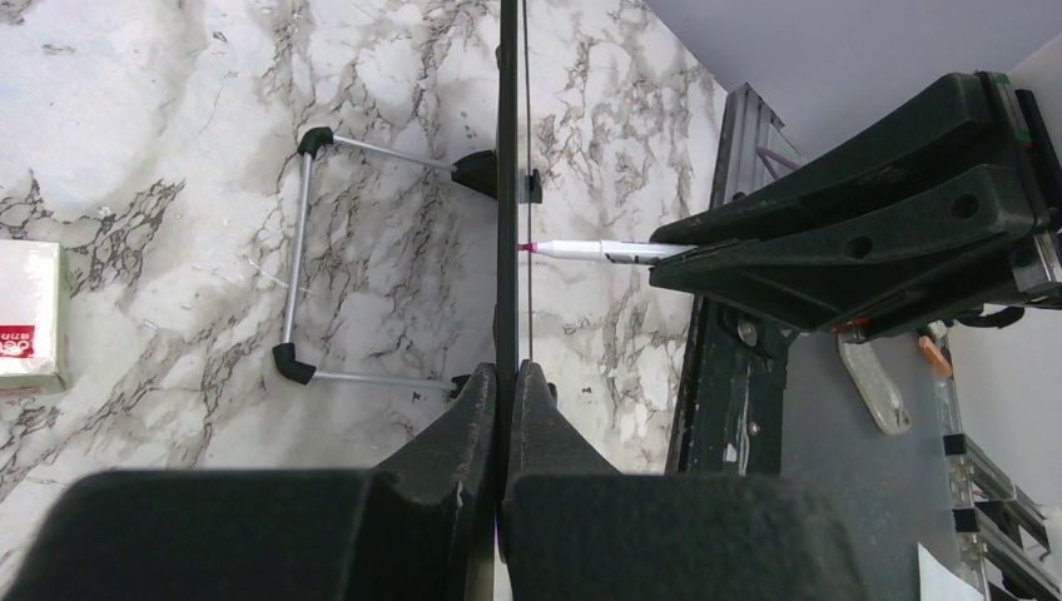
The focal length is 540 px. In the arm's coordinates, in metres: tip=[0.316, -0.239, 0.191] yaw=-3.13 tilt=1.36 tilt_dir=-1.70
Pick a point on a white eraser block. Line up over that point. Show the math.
White eraser block: pixel (34, 293)
Where the gripper would land: (328, 465)
Offset right in the picture ~ -0.129 m
Offset up in the picture ~ 0.048 m
Picture right, in the arm's axes = (cos(yaw), sin(yaw)) = (cos(-3.13), sin(-3.13)) = (-1.000, -0.012)
Picture up, in the arm's axes = (-sin(yaw), cos(yaw)) = (0.012, -1.000)
Move = offset right * picture right + offset up * picture up = -0.129 * (-1.000, -0.012) + 0.048 * (0.012, -1.000) = (0.130, -0.046) m
New position = tip + move = (0.316, -0.239) + (0.130, -0.046) = (0.446, -0.285) m
Length of the move = sqrt(0.130**2 + (-0.046)**2) = 0.138 m
Lined up already (within 0.02 m)? 0.138 >= 0.02, so no
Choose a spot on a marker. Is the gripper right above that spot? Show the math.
Marker: pixel (625, 253)
Where the gripper would land: (328, 465)
Offset right in the picture ~ 0.071 m
Offset up in the picture ~ 0.074 m
Picture right, in the arm's axes = (cos(yaw), sin(yaw)) = (cos(-3.13), sin(-3.13)) = (-1.000, -0.012)
Picture up, in the arm's axes = (-sin(yaw), cos(yaw)) = (0.012, -1.000)
Move = offset right * picture right + offset up * picture up = 0.071 * (-1.000, -0.012) + 0.074 * (0.012, -1.000) = (-0.070, -0.075) m
New position = tip + move = (0.316, -0.239) + (-0.070, -0.075) = (0.246, -0.314) m
Length of the move = sqrt((-0.070)**2 + (-0.075)**2) = 0.103 m
Lined up (within 0.02 m)? 0.103 >= 0.02, so no
